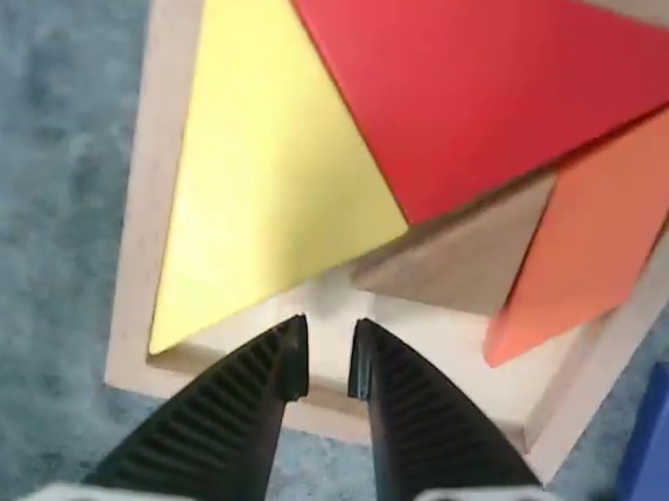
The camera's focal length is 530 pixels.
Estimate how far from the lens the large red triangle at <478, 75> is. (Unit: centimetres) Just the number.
10.9
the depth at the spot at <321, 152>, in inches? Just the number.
4.6
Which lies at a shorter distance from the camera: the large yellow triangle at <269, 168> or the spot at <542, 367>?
large yellow triangle at <269, 168>
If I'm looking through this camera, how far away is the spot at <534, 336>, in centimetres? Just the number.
13.4
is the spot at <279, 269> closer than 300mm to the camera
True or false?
True.
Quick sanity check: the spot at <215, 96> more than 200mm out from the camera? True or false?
False.
